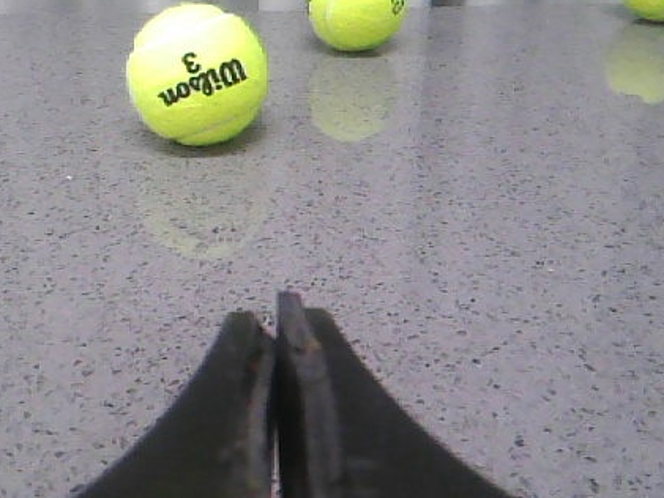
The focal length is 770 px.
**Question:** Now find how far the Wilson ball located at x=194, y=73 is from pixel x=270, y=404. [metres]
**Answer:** It's about 0.273 m.

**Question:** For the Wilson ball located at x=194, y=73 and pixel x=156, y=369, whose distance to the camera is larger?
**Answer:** The Wilson ball located at x=194, y=73 lies farther out.

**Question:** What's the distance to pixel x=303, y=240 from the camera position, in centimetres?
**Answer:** 30.7 cm from the camera.

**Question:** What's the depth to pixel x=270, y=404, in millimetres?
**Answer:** Somewhere near 100 mm.

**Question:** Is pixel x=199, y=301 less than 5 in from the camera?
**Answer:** No

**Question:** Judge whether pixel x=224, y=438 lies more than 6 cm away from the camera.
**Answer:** Yes

